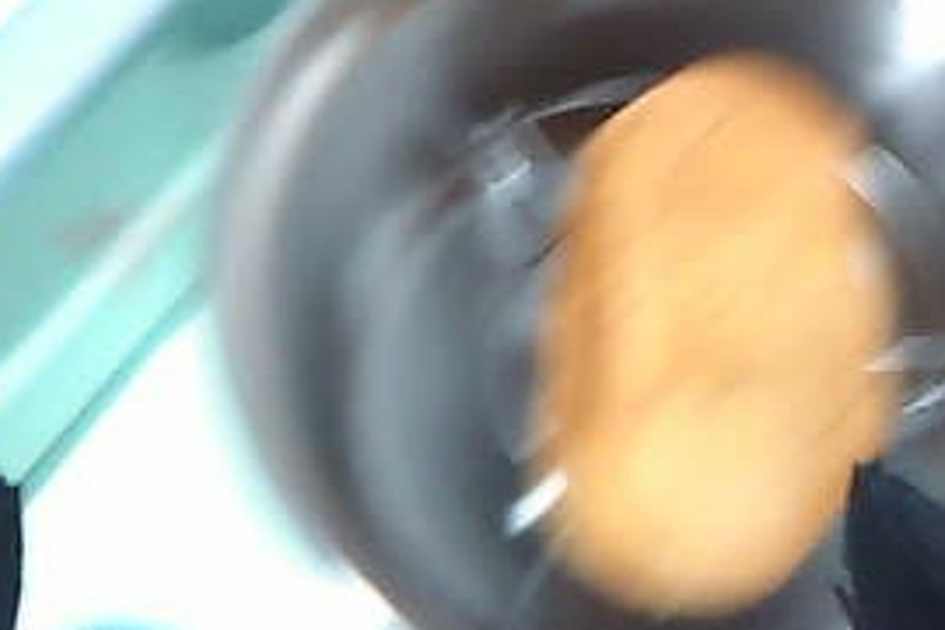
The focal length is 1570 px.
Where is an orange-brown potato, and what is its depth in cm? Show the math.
Position in the image: (722, 309)
Edges: (715, 61), (715, 610)
Size in pixels = 610 − 61 = 549 px
True size ≈ 8.8 cm
Distance from the camera = focal length × true size / size in pixels = 1570 × 8.8 / 549 = 25.2 cm
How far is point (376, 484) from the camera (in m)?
0.260
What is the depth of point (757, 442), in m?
0.237
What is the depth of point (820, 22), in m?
0.280
